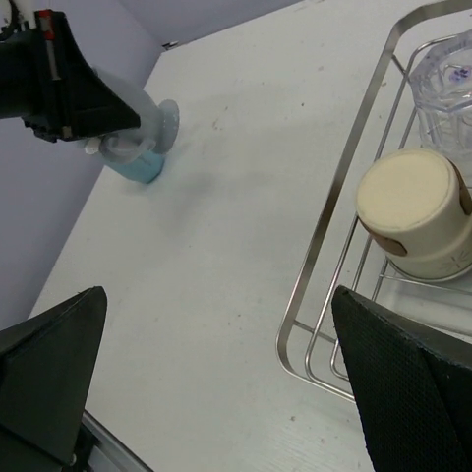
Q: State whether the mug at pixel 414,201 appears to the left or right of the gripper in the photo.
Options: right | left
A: right
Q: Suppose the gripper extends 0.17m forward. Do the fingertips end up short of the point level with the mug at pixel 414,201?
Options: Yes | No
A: No
